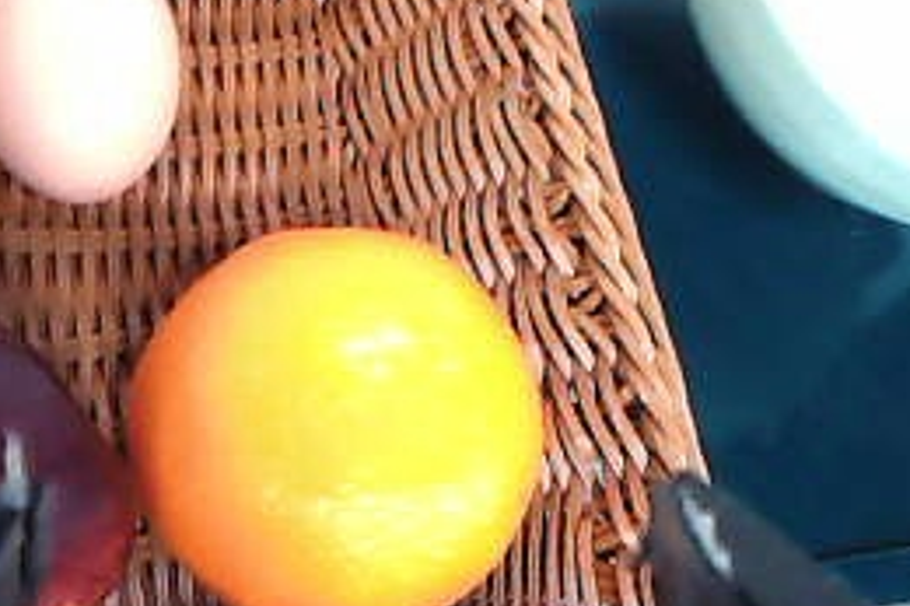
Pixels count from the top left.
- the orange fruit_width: 2.9 in
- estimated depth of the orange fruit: 10.8 in
